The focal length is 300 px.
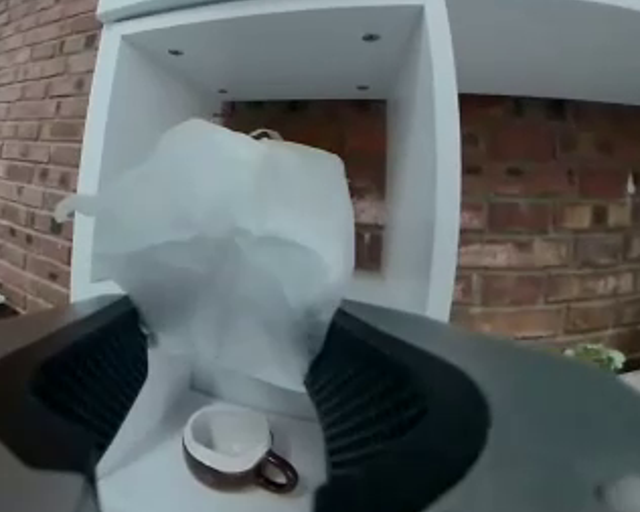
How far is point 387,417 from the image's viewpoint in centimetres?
7.5

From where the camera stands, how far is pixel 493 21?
0.20 m

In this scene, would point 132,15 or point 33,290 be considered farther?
point 33,290

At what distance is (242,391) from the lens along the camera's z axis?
1.553 feet

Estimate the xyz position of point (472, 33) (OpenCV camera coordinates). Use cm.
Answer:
(14.9, -18.0, 22.2)

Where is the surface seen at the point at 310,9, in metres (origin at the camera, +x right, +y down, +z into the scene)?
(0.003, -0.166, 0.168)

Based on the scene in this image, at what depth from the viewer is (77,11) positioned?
430 millimetres

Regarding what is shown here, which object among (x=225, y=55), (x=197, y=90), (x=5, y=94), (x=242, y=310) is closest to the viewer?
(x=242, y=310)

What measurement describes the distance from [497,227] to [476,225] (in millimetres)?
35

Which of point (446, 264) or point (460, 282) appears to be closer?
point (446, 264)

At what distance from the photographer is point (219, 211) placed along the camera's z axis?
7.8cm

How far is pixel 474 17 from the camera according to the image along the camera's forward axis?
0.20 meters

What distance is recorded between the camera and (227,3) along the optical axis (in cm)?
16.7

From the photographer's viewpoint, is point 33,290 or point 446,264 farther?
point 33,290

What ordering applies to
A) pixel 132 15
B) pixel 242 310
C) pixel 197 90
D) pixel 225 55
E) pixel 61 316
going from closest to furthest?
pixel 61 316 → pixel 242 310 → pixel 132 15 → pixel 225 55 → pixel 197 90

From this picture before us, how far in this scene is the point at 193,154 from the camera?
0.08 metres

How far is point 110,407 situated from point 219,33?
256 millimetres

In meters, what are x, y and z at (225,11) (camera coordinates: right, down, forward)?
(-0.062, -0.178, 0.169)

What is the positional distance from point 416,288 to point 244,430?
0.849 feet

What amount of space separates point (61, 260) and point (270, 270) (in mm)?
733

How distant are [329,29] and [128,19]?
17.9 cm

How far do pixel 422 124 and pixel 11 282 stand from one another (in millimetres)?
978

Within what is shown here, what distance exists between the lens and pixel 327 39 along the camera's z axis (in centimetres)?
21.3
